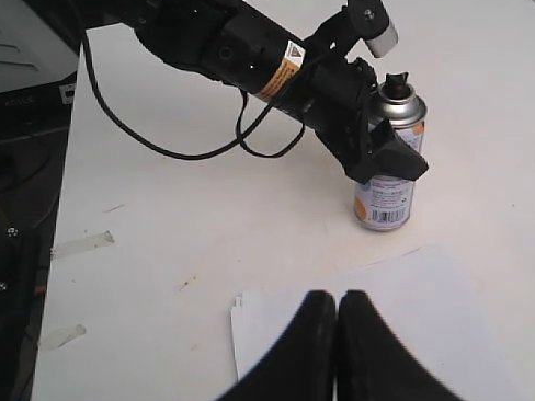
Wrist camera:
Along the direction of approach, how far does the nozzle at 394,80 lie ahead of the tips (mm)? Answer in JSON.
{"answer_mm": 363}
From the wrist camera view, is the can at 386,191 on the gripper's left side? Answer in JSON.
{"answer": false}
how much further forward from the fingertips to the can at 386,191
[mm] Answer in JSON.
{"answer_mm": 367}
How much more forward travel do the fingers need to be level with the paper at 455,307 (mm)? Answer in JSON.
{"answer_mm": 322}
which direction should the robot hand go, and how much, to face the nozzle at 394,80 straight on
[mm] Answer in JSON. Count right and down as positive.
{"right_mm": 57, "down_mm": -14}
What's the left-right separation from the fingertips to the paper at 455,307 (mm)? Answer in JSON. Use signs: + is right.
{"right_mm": 116}
